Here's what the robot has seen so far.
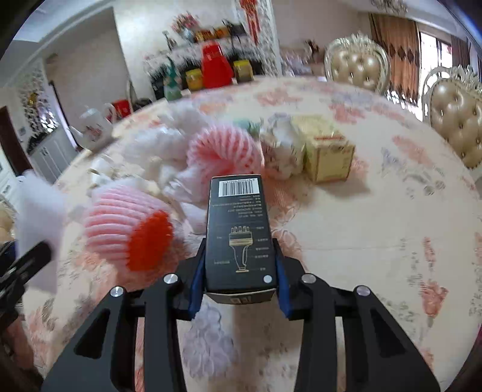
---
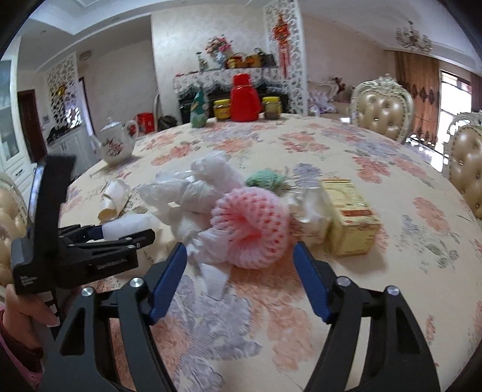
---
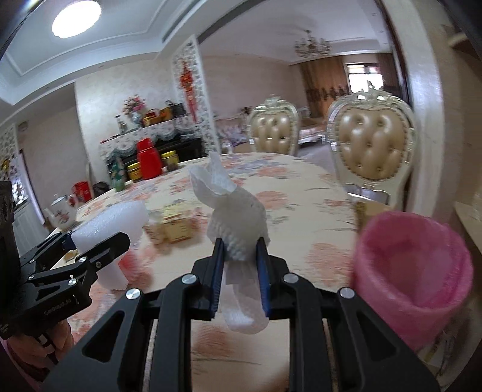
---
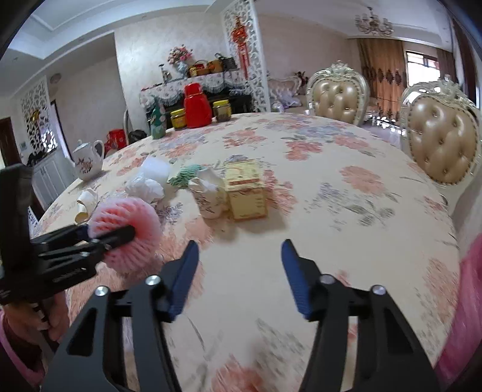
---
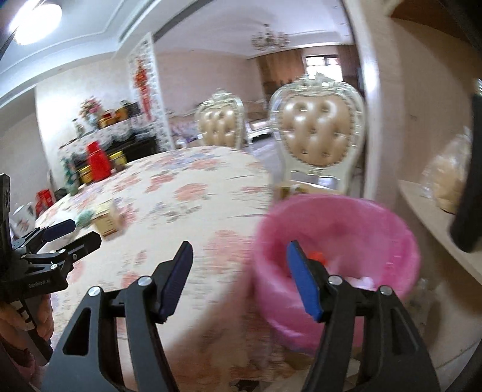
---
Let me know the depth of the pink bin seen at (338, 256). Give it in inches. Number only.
12

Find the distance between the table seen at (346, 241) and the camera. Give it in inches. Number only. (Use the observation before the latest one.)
8

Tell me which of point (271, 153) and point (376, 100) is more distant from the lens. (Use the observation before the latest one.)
point (376, 100)

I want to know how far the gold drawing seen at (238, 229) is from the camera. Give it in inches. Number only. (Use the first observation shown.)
4

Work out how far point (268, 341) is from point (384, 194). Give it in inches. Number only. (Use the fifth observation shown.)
16

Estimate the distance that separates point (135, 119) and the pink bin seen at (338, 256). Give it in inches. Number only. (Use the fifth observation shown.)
124

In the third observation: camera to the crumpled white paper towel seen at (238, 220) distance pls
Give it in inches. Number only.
5

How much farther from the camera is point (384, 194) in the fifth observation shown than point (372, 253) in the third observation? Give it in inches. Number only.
5

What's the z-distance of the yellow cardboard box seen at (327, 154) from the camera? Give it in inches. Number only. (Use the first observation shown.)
7

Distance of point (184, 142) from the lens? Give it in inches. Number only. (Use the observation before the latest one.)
27

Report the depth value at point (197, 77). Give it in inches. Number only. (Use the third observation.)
90

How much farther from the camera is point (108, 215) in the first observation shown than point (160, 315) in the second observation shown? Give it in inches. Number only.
2

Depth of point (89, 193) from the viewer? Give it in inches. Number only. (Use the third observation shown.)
88

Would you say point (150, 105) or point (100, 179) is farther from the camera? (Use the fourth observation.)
point (150, 105)

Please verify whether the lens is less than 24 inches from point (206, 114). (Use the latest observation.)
Nope

